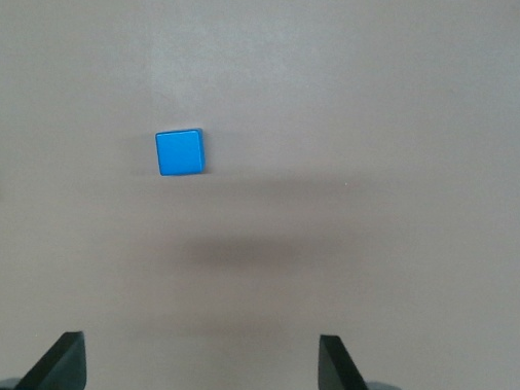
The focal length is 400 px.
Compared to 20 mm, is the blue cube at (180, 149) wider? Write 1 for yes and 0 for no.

1

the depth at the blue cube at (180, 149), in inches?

Approx. 18.1 in.

